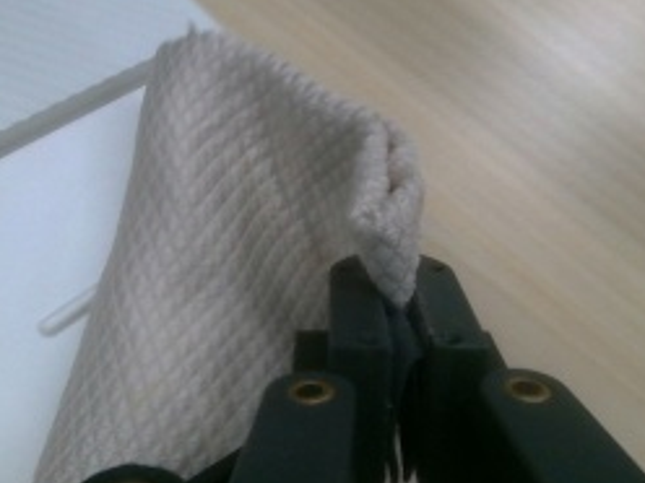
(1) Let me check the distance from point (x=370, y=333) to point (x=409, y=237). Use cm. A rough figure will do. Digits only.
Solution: 2
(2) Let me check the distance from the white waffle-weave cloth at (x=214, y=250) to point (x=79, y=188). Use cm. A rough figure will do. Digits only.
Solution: 4
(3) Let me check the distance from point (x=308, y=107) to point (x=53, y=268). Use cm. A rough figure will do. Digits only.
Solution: 6
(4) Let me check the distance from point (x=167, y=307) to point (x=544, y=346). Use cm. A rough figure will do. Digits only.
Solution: 10
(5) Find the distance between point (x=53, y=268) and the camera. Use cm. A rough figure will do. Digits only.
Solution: 11
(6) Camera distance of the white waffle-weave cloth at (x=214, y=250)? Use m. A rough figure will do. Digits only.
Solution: 0.10
